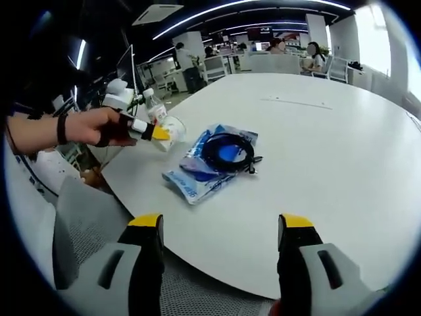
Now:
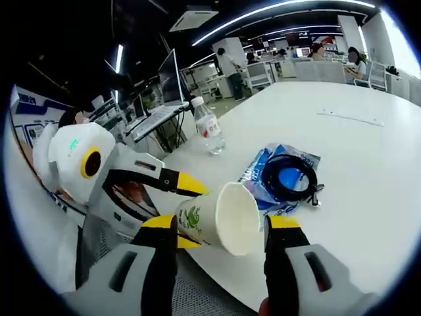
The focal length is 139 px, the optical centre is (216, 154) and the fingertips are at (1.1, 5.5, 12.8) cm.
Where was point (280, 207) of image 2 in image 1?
[220, 177]
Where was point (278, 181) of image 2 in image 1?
[218, 156]
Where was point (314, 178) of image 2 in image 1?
[251, 151]
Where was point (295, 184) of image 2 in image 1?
[234, 158]
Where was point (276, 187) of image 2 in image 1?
[215, 160]
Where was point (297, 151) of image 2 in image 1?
[236, 130]
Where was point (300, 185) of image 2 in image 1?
[239, 158]
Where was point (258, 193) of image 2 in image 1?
[199, 167]
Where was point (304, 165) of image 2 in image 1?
[243, 141]
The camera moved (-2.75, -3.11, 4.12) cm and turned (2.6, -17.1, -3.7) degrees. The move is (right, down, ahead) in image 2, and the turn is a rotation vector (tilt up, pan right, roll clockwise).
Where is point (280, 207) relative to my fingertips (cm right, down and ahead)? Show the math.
In image 1: (220, 177)
Lens distortion: too large to triangulate
Depth by eye ≈ 20.5 cm
Right of the camera ≈ 10.8 cm
Down from the camera ≈ 8.9 cm
Offset = (right, down, depth) − fingertips = (10.8, 8.9, 20.5) − (1.1, 5.5, 12.8) = (9.7, 3.4, 7.7) cm
Between the fingers? no
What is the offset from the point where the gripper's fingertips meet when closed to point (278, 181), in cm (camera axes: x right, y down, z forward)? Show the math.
In image 1: (218, 156)
Lens distortion: too large to triangulate
Depth by eye ≈ 22.9 cm
Right of the camera ≈ 11.1 cm
Down from the camera ≈ 4.9 cm
Offset = (right, down, depth) − fingertips = (11.1, 4.9, 22.9) − (1.1, 5.5, 12.8) = (10.0, -0.6, 10.1) cm
Between the fingers? no
